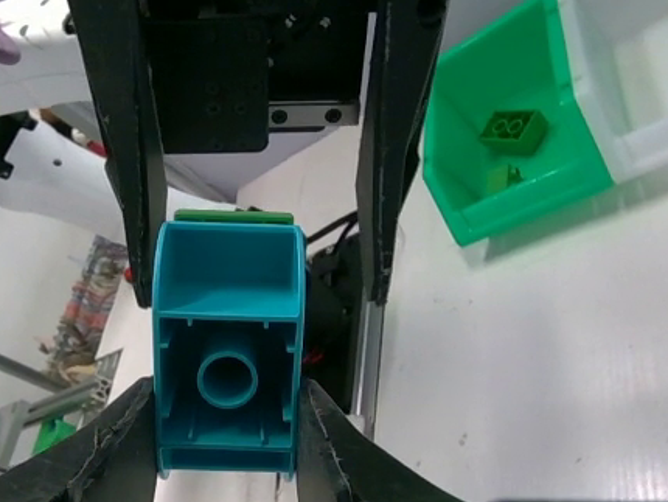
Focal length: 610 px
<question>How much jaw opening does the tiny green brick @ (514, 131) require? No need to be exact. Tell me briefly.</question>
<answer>Around 5 centimeters across.</answer>
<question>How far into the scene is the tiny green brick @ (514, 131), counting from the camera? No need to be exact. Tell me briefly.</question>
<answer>Maybe 51 centimeters.</answer>
